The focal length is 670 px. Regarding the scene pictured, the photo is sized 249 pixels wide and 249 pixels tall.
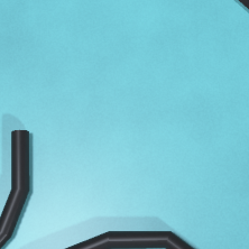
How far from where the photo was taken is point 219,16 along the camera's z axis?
26.3 cm

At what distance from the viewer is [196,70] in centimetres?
25.9

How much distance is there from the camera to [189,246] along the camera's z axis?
239 mm

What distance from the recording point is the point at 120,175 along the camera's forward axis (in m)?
0.253
